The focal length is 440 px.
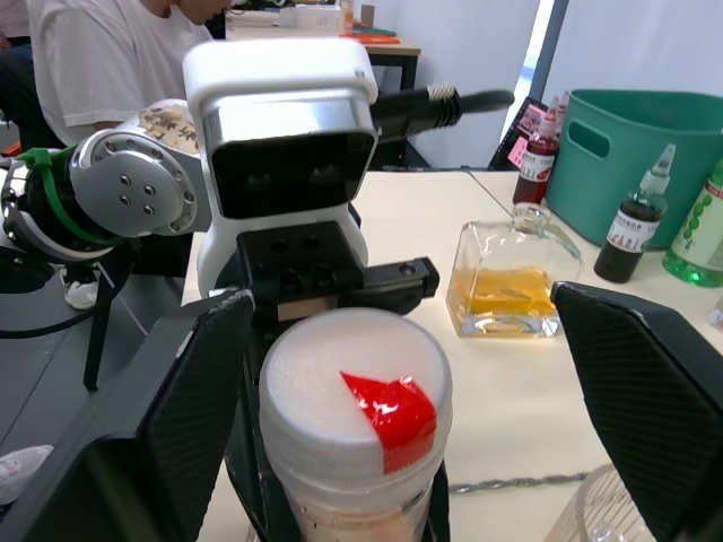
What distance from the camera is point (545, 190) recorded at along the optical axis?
0.597m

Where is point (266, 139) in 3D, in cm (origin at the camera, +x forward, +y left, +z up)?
(9.8, 2.2, 2.8)

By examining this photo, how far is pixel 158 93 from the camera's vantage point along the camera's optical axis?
0.875 metres

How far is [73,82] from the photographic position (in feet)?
2.662

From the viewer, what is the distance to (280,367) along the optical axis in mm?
94

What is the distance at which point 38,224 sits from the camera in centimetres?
24.0

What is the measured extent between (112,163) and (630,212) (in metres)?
0.448

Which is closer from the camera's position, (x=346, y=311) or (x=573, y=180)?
(x=346, y=311)

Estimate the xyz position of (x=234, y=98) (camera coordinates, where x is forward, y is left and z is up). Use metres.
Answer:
(0.100, 0.030, 0.038)

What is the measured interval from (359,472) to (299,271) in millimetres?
62

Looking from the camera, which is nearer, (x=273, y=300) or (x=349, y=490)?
(x=349, y=490)

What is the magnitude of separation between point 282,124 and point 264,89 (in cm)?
1.0

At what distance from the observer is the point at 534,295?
370 millimetres

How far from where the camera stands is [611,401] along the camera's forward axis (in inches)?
3.14

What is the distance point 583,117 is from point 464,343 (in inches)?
13.13

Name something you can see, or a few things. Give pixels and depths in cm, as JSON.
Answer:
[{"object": "cap", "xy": [354, 390], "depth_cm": 8.6}]

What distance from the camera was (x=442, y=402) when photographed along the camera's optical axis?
0.087 m

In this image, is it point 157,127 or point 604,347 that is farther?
point 157,127
